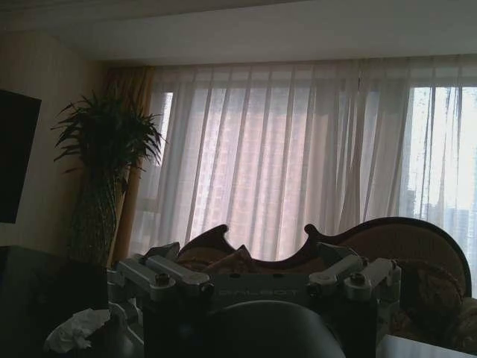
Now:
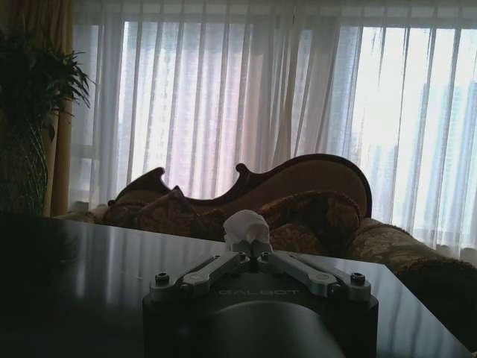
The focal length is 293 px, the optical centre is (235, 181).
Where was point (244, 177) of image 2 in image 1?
[313, 239]
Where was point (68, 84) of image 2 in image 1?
[144, 142]
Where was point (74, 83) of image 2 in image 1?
[149, 141]
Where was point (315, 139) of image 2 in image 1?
[387, 201]
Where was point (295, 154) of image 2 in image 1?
[365, 217]
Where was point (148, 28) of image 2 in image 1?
[217, 94]
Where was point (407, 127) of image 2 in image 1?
out of view
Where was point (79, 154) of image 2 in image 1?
[143, 207]
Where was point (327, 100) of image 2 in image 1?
[399, 160]
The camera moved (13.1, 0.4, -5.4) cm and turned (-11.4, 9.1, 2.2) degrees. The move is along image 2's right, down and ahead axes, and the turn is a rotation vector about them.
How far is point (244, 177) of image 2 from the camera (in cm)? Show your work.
Match in image 1: (313, 239)
Lens distortion: small
Without the rotation = (313, 239) rotated by (11.4, -9.1, -2.2) degrees = (265, 177)
Parallax in x = 265 - 244 = 21 px
Pixels from centre = 265 - 235 = 30 px
Depth = (focal length · move right - pixels from centre · move ahead) / parallax = (293 · 13.1 - 30 · (-5.4)) / 21 = (3838.3 - (-162)) / 21 = 4000.3 / 21 = 190.5 cm
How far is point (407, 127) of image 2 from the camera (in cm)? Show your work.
Match in image 1: out of view, so can't triangulate
Depth by eye ≈ 228.0 cm
